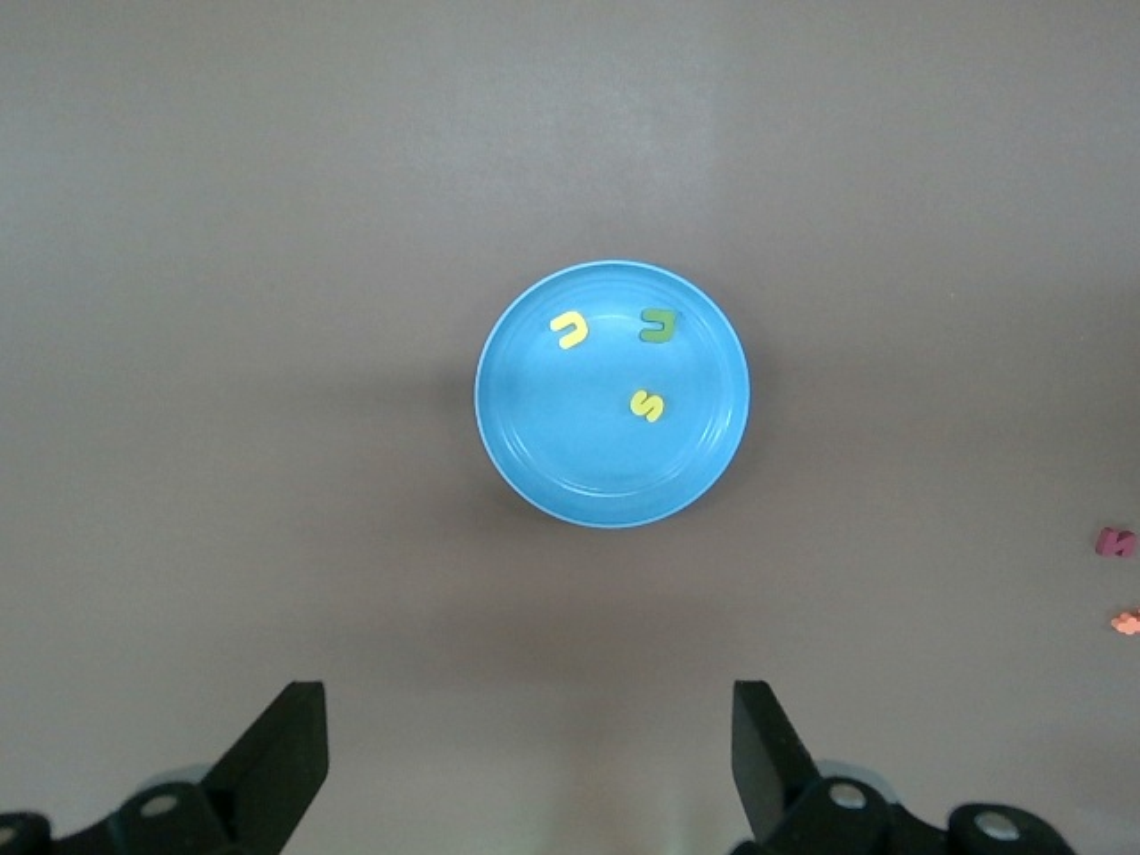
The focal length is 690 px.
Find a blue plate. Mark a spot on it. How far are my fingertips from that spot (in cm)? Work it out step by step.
Where the fingertips would meet: pixel (532, 696), depth ≈ 16.4 cm
Blue plate: pixel (611, 378), depth ≈ 51.2 cm
Ahead = object depth - fingertip depth = 51.2 - 16.4 = 34.8 cm
Right of the fingertips ≈ 3.7 cm
Down from the fingertips ≈ -10.4 cm
Straight-line distance = √(ahead² + right² + down²) = √(34.8² + 3.7² + (-10.4)²) = 36.5 cm
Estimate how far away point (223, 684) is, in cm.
58.5
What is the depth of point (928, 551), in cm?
56.0
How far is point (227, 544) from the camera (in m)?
0.550
